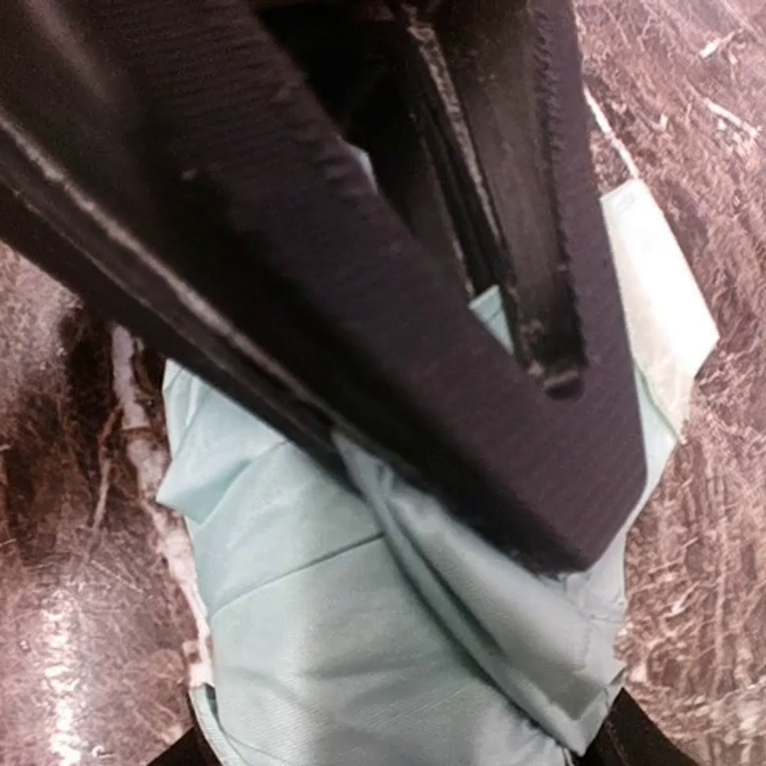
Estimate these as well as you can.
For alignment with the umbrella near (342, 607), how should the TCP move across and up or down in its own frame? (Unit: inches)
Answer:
About 0.3 inches left and 1.9 inches up.
